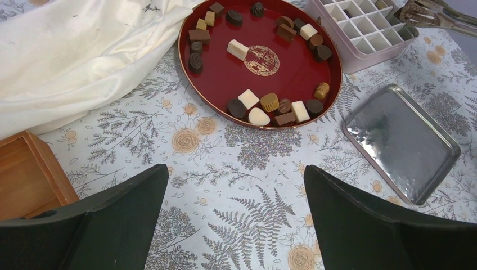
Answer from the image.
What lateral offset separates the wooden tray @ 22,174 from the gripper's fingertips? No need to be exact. left by 270mm
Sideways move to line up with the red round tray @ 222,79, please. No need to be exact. left by 28mm
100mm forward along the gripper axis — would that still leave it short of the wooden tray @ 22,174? nope
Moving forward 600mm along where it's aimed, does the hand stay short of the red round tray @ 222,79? nope
